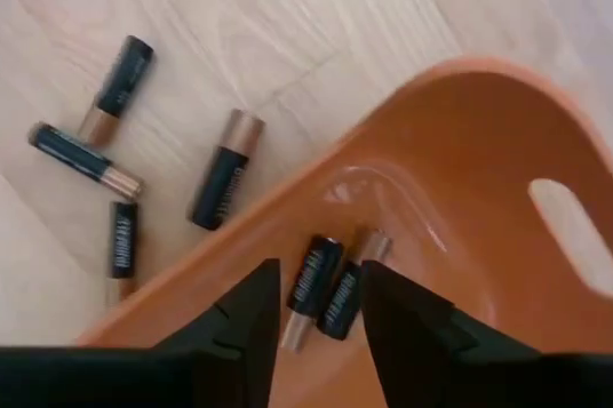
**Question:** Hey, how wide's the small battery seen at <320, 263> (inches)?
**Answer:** 0.6 inches

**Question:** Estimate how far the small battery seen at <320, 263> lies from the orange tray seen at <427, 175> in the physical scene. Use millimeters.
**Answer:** 58 millimeters

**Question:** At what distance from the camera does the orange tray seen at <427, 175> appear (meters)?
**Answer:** 0.157 meters

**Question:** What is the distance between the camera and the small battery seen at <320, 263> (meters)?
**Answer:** 0.154 meters

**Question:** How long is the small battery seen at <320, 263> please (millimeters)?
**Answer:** 51 millimeters

